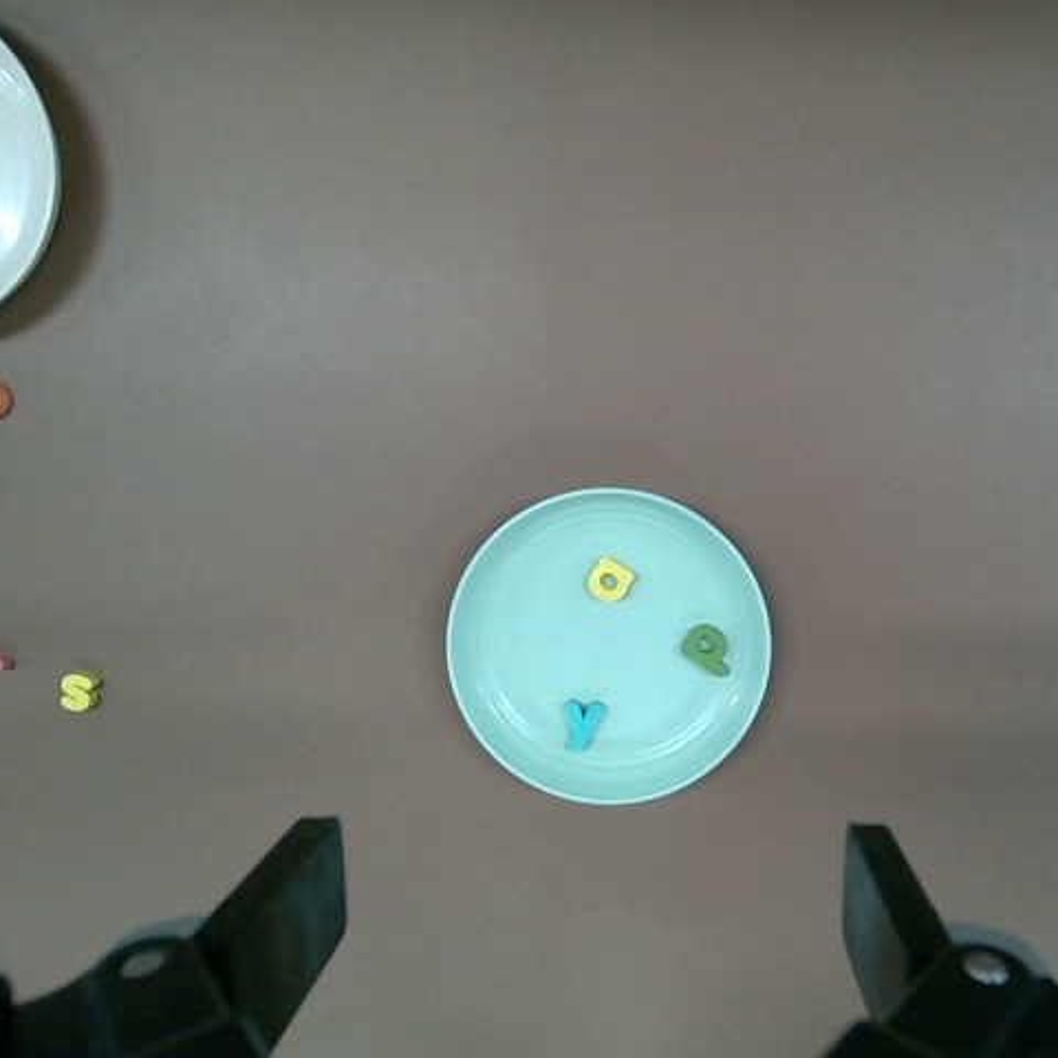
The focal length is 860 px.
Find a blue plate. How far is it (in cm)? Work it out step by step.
Position in the image: (596, 684)
Edges: (448, 646), (770, 646)
Size in pixels = 770 - 448 = 322 px
Physical size ≈ 19.7 cm
Distance from the camera = focal length × physical size / size in pixels = 860 × 19.7 / 322 = 52.6 cm
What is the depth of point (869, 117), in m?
0.508
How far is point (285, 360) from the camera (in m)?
0.528
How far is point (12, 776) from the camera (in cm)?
56.4
